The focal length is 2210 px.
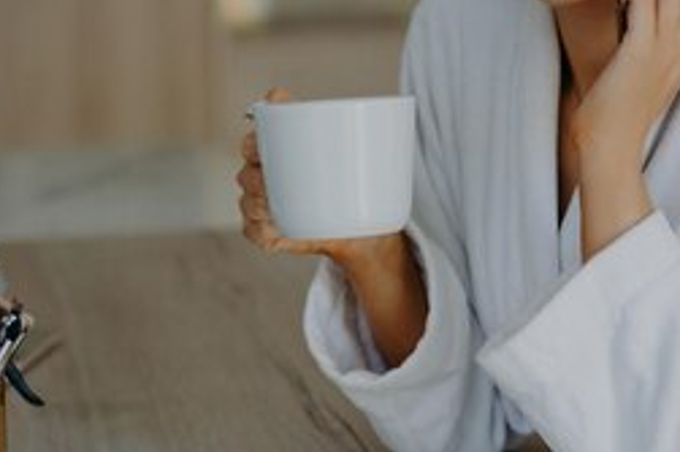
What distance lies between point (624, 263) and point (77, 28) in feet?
11.5

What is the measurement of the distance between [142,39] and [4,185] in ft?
6.51

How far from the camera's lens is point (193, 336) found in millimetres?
1988

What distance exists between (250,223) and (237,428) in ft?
0.99

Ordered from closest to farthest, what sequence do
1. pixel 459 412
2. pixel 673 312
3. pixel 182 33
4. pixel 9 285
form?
pixel 673 312, pixel 459 412, pixel 9 285, pixel 182 33

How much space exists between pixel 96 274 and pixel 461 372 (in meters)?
0.82

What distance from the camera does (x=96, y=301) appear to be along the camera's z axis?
2.15m

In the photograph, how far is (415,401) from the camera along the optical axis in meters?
1.51

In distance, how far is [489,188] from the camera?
1563 mm

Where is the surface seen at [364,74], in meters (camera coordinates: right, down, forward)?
(0.05, -0.34, 4.92)

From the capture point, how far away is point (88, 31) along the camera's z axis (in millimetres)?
4720

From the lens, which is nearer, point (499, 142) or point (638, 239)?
point (638, 239)

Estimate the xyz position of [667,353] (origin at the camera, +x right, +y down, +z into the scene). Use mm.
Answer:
(192, 74, 1300)

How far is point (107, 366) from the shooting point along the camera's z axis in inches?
74.2

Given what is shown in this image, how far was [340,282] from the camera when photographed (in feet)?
5.02

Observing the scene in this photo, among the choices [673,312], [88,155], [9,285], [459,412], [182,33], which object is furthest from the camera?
[182,33]

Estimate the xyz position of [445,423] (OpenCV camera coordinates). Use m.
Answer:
(0.07, 0.14, 1.53)

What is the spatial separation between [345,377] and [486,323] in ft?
0.42

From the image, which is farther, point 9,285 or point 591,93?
point 9,285

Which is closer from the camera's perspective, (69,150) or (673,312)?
(673,312)

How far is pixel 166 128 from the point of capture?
189 inches

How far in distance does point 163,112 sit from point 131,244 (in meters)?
2.38

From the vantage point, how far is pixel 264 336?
6.49 feet
